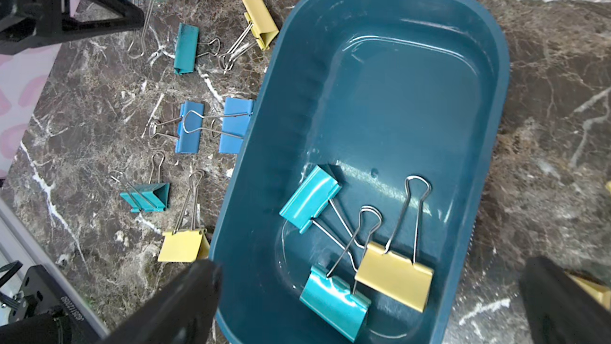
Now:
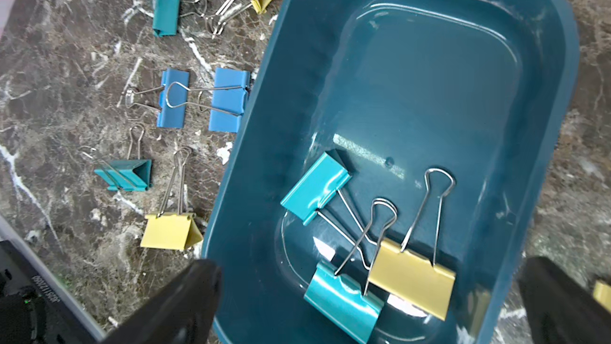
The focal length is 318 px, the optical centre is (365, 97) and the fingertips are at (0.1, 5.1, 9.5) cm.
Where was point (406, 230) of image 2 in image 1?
[390, 233]
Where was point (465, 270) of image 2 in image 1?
[442, 266]
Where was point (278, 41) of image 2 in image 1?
[273, 73]
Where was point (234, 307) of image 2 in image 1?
[240, 312]
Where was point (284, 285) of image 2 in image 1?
[283, 289]
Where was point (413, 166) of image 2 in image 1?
[395, 175]
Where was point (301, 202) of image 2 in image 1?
[297, 212]
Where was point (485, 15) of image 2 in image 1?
[449, 40]
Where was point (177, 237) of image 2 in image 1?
[189, 251]
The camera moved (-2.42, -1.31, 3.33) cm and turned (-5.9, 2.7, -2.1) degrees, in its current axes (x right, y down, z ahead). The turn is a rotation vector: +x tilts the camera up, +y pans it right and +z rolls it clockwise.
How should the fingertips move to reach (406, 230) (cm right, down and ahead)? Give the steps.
In image 1: (390, 233)
Lens distortion: small
Corrected for the turn = (390, 233) rotated by (5.9, -2.7, 2.1) degrees = (370, 196)
Parallax in x = 370 - 406 = -36 px
Pixels from centre = 370 - 365 = 5 px
Depth = (focal length * move right - pixels from centre * move ahead) / parallax = (318 * (-2.42) - 5 * 3.33) / (-36) = (-769.56 - 16.65) / (-36) = -786.21 / (-36) = 21.8 cm
Right of the camera ~ 2.9 cm
Down from the camera ~ 8.6 cm
From the fingertips = (right, down, depth) - fingertips = (2.9, 8.6, 21.8) - (0.1, 5.1, 9.5) = (2.8, 3.5, 12.3) cm
Would the fingertips close on that exact spot? no
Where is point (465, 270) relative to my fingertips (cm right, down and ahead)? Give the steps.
In image 1: (442, 266)
Lens distortion: small
Corrected for the turn = (442, 266) rotated by (5.9, -2.7, 2.1) degrees = (418, 227)
Parallax in x = 418 - 465 = -47 px
Pixels from centre = 418 - 365 = 53 px
Depth = (focal length * move right - pixels from centre * move ahead) / parallax = (318 * (-2.42) - 53 * 3.33) / (-47) = (-769.56 - 176.49) / (-47) = -946.05 / (-47) = 20.1 cm
Right of the camera ~ 6.4 cm
Down from the camera ~ 10.2 cm
From the fingertips = (right, down, depth) - fingertips = (6.4, 10.2, 20.1) - (0.1, 5.1, 9.5) = (6.3, 5.1, 10.6) cm
Would the fingertips close on that exact spot? no
